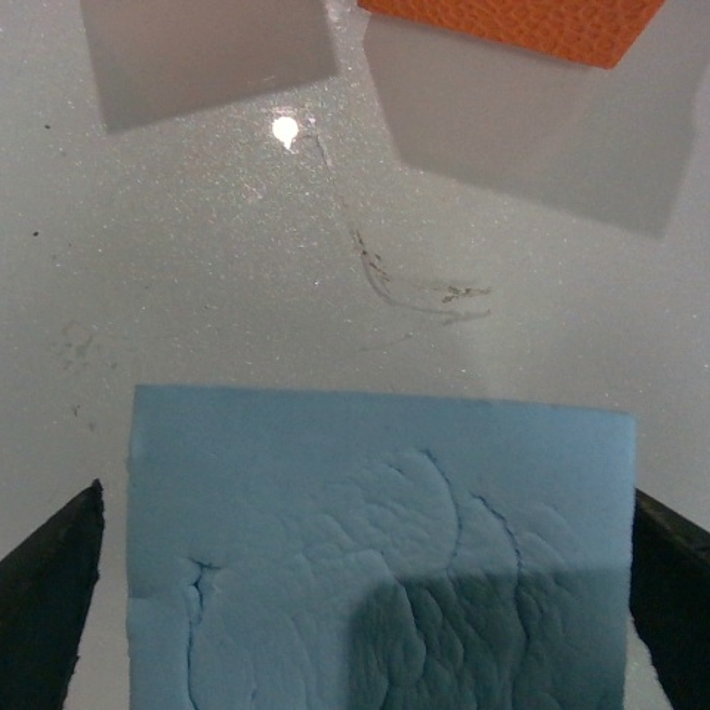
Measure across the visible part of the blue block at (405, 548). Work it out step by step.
Real span ≈ 6.0 cm
Endpoints: (127, 548), (630, 548)
Span in pixels = 630 - 127 = 503 px
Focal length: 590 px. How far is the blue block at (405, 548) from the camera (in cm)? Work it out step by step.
Depth = focal length · real span / span in pixels = 590 · 6.0 / 503 = 7.0 cm
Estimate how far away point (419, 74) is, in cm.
13.7
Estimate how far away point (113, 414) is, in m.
0.141
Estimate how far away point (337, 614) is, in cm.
6.9
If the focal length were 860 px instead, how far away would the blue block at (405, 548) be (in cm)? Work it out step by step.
Depth = focal length · real span / span in pixels = 860 · 6.0 / 503 = 10.3 cm
